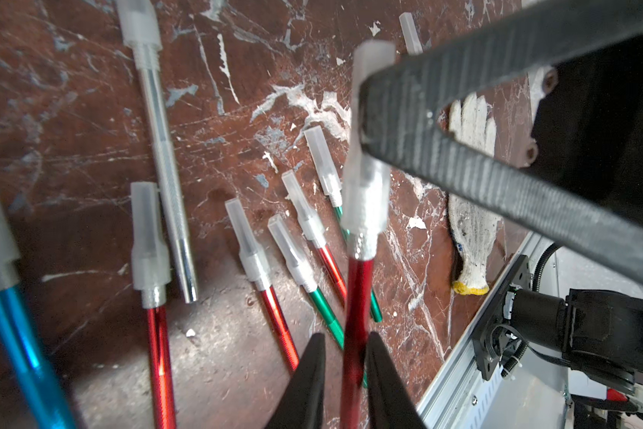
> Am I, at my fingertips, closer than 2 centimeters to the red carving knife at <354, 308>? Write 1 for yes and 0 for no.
0
